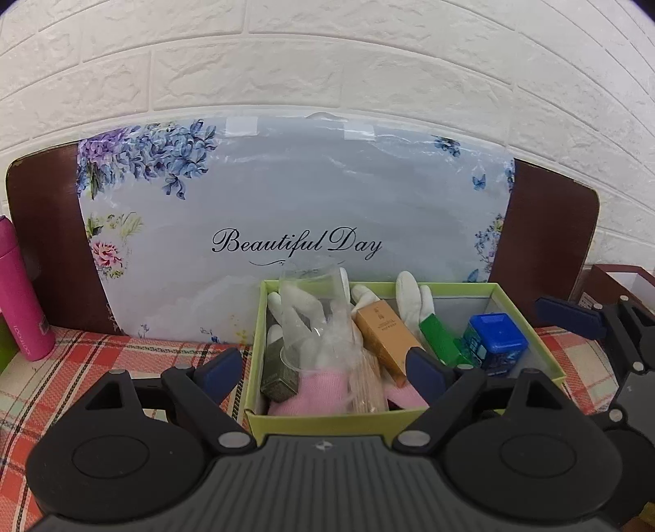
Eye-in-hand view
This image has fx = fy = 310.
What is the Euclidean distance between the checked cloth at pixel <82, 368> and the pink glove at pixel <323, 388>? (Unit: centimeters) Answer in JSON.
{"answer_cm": 29.9}

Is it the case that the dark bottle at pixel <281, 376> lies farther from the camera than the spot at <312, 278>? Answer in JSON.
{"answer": false}

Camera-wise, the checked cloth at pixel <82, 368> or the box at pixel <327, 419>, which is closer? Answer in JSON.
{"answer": "box"}

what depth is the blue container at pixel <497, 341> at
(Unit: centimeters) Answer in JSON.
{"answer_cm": 25.7}

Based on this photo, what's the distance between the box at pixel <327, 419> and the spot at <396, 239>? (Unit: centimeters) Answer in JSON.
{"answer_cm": 19.7}

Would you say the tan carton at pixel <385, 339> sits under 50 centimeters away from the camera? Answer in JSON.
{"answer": true}

